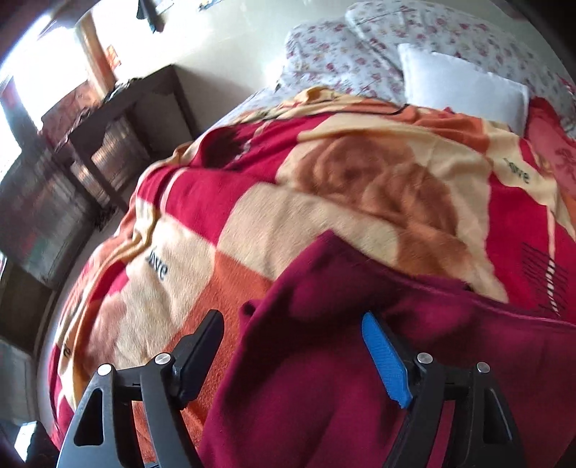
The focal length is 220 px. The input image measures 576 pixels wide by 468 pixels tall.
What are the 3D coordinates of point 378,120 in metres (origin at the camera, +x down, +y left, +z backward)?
(-0.161, -0.107, -0.216)

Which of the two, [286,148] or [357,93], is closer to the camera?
[286,148]

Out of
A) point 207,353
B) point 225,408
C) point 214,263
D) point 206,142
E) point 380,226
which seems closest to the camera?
point 207,353

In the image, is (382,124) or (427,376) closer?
(427,376)

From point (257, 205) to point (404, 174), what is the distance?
14.9 cm

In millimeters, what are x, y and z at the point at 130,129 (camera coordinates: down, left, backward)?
(-1175, 1481, -1422)

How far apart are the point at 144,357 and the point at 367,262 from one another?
8.29 inches

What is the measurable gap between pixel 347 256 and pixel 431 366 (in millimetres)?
65

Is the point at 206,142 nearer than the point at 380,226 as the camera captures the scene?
No

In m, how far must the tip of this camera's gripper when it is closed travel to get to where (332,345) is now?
0.030

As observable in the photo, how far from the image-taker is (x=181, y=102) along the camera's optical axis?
115.4 centimetres

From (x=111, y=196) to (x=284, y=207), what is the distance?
4.328 ft

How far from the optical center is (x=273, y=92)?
59.0 centimetres

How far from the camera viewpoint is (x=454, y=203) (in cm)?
18.5

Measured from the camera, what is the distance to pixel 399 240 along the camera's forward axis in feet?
0.492

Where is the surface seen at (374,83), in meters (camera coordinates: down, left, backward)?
(-0.482, -0.238, -0.453)

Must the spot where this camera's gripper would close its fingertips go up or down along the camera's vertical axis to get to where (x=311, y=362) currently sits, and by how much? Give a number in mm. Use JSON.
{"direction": "down", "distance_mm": 26}

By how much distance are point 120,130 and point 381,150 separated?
2.254 metres

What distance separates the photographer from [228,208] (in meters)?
0.194

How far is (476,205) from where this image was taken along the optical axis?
181 mm

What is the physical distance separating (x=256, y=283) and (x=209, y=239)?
6.6cm

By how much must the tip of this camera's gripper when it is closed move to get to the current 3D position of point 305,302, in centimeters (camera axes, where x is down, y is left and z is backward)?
(-1.3, -0.7, 1.9)

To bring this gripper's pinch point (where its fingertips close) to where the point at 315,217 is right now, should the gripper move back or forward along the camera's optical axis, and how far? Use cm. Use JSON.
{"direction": "forward", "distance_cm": 3.9}

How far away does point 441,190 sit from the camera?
7.37 inches

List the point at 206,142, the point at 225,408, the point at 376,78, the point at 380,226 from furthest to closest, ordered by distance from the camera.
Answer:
the point at 376,78 > the point at 206,142 > the point at 380,226 > the point at 225,408

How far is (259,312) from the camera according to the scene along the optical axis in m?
0.116

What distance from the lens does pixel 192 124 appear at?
52.59 inches
